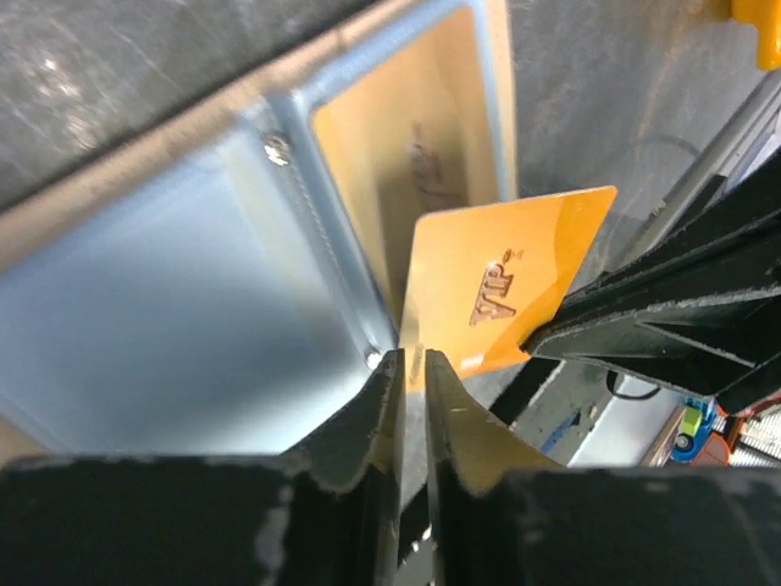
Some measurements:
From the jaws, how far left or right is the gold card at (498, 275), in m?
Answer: Right by 0.024 metres.
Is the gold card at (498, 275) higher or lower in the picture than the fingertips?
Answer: Higher.
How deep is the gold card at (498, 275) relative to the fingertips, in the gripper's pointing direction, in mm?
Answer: Approx. 17 millimetres.
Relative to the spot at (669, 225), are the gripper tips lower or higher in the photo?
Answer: Lower.
